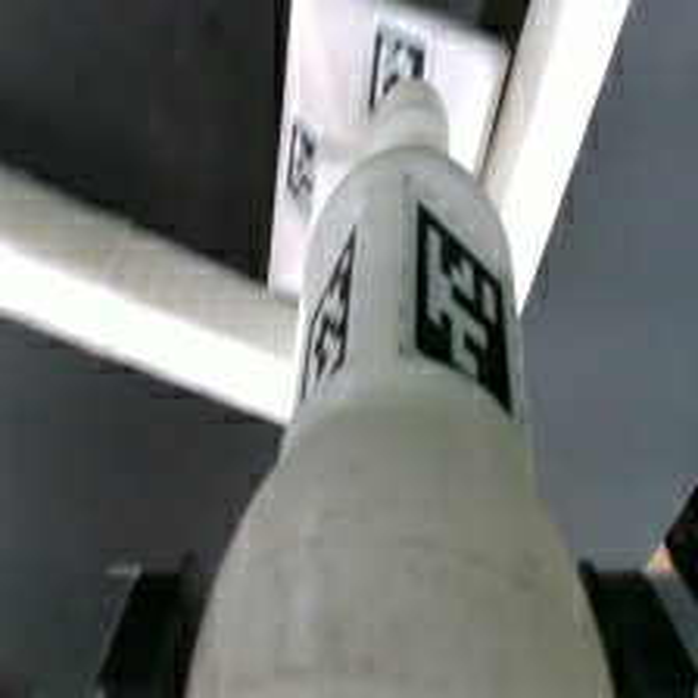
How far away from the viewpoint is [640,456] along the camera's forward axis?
0.281 m

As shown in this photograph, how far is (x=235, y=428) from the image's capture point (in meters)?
0.277

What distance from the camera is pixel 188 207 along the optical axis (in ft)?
0.752

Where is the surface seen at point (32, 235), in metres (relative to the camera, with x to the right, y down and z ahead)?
(-0.134, -0.025, 0.205)

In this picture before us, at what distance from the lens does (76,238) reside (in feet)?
0.685

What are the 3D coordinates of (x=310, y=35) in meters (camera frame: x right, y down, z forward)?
(-0.017, -0.067, 0.192)

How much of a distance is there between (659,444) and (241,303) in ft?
0.762

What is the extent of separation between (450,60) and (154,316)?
137 mm

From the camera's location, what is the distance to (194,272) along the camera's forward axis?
8.67 inches

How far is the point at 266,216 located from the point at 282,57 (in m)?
0.043

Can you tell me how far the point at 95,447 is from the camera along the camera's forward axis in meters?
0.283

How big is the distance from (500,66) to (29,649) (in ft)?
1.246

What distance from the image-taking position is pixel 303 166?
0.677 ft

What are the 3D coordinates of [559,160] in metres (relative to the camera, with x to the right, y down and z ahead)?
(0.078, -0.039, 0.188)

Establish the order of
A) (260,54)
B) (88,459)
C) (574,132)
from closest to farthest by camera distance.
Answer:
1. (574,132)
2. (260,54)
3. (88,459)

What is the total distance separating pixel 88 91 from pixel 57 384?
10.4 centimetres

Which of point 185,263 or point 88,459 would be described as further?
point 88,459

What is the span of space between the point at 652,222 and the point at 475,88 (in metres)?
0.101

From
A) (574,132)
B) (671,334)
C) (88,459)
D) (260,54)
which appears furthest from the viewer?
(88,459)

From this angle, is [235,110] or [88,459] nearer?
[235,110]

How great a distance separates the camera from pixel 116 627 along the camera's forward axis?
0.083 metres

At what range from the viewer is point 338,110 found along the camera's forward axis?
19.8 centimetres

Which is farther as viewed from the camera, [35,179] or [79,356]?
[79,356]
